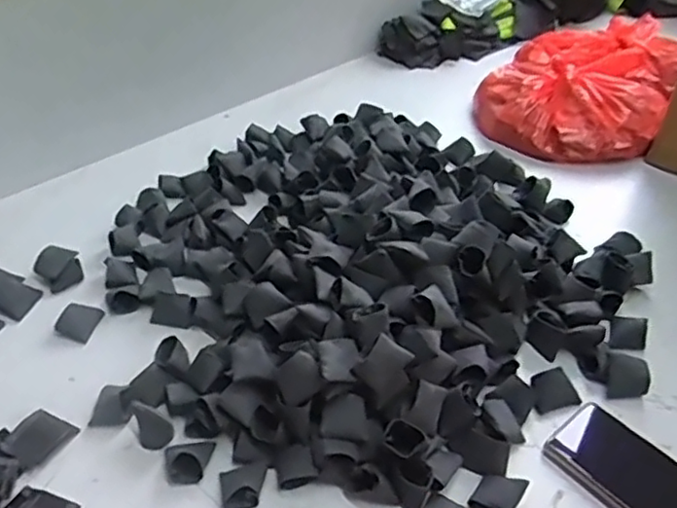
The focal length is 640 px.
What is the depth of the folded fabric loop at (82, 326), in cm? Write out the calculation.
Edges: (88, 305), (66, 338)
Real size ≈ 4.2 cm
Size in the image = √((88 − 66)² + (338 − 305)²) = 40 px
Distance = focal length × real size ÷ size in the image = 640 × 4.2 ÷ 40 = 67.2 cm
